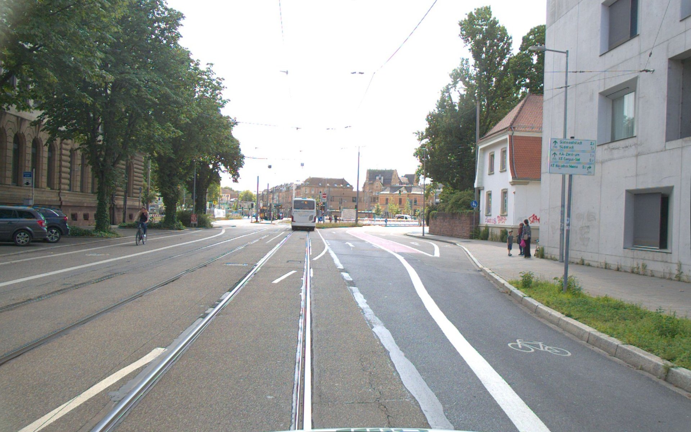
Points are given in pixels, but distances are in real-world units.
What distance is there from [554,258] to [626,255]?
5.60m

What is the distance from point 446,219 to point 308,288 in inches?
1881

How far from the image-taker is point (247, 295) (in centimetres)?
1097

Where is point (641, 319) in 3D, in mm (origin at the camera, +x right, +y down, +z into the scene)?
(4661, 1630, 9325)

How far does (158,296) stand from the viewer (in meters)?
10.3

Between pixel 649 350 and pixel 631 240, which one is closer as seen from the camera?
pixel 649 350

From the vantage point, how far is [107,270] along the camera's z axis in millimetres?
14658

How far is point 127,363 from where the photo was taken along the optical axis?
5984mm

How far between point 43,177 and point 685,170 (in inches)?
1405

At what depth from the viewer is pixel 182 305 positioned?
31.7 feet

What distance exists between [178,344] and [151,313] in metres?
2.15

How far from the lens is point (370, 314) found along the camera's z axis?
9.37 meters

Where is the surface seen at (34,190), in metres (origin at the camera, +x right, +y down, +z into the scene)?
(-19.75, -1.33, 36.18)

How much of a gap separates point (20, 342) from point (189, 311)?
8.77 ft

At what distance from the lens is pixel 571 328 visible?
31.0ft

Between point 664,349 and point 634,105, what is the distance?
15.5m

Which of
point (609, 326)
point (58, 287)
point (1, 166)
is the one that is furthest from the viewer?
point (1, 166)

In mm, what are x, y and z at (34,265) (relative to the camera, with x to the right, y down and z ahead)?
(-8660, 1387, 15880)

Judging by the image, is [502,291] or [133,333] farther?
[502,291]

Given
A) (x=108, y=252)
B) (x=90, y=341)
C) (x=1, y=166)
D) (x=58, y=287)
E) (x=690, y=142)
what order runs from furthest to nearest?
1. (x=1, y=166)
2. (x=108, y=252)
3. (x=690, y=142)
4. (x=58, y=287)
5. (x=90, y=341)

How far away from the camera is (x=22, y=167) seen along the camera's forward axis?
114 feet

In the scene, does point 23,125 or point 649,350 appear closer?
point 649,350

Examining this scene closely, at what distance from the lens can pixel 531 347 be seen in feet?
25.1
